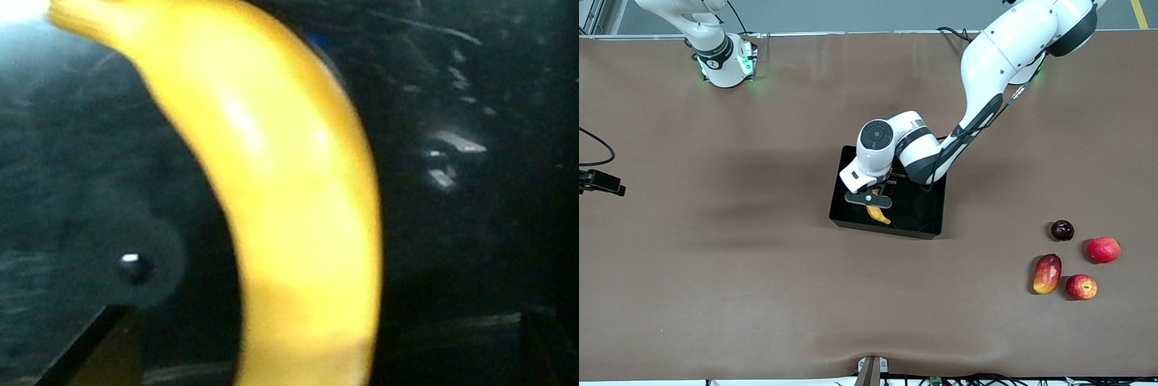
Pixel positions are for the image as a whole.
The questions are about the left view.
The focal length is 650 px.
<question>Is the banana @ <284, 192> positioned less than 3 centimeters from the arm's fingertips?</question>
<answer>No</answer>
